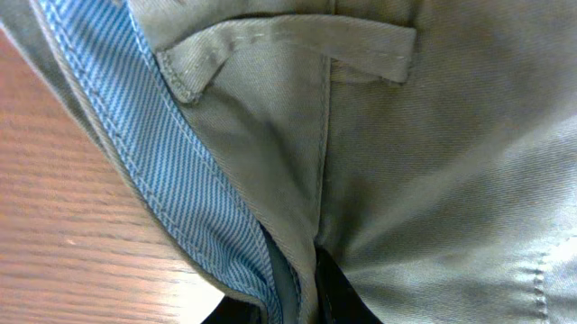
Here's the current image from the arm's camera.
Operator: How far back from the lens is the surface at column 96, row 269?
Robot: 10.1 centimeters.
Operator: At what distance from the camera does the surface at column 165, row 209 appear?
Robot: 8.9 centimeters.
Operator: Find the distance between the surface at column 344, row 70 and the camera.
Robot: 8.5 centimeters.
Operator: Estimate the true distance between the surface at column 96, row 269 and the surface at column 224, row 253.
Robot: 5.0 centimeters.
Operator: Range to the surface at column 224, row 253?
Robot: 9.0 centimeters.
